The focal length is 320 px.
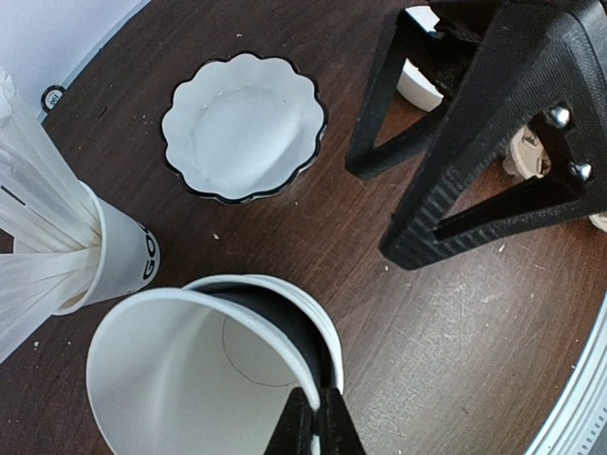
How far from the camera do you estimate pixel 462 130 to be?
2.60 inches

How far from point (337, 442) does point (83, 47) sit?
1.615 feet

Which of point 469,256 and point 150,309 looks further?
point 469,256

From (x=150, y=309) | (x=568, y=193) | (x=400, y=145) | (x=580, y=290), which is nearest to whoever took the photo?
(x=568, y=193)

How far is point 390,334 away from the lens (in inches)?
10.50

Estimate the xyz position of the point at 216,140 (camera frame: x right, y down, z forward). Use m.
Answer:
(-0.087, -0.088, 0.273)

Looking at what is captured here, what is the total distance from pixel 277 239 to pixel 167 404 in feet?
0.577

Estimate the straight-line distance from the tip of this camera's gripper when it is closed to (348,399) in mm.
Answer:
191

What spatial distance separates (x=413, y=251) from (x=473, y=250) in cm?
22.7

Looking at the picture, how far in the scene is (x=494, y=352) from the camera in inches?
10.52

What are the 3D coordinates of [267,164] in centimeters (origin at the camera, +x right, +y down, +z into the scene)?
(-3.9, -6.4, 27.3)

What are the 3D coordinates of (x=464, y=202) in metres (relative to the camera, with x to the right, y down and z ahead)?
(0.148, -0.034, 0.285)

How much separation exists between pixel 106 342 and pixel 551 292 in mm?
381

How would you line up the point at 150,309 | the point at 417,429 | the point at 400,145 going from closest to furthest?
the point at 150,309, the point at 400,145, the point at 417,429

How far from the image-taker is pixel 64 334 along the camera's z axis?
0.252m

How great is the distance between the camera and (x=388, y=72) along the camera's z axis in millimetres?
122

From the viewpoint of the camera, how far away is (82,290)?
0.171 meters

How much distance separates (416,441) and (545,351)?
0.171m

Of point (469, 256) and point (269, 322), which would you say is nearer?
point (269, 322)

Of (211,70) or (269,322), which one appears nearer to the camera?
(269,322)

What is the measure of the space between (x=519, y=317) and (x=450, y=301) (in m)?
0.086

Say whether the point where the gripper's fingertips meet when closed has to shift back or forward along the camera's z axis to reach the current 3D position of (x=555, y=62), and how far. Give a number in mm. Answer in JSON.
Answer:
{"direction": "back", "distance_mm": 50}

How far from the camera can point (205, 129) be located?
0.897 feet

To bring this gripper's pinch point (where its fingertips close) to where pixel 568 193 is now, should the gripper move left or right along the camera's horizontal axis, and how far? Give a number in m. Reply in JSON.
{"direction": "right", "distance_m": 0.075}

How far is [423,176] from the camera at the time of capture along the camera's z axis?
7.8cm

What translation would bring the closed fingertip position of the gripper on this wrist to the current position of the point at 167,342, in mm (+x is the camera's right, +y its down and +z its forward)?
(-62, -8, 27)

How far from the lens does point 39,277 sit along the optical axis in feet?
0.472
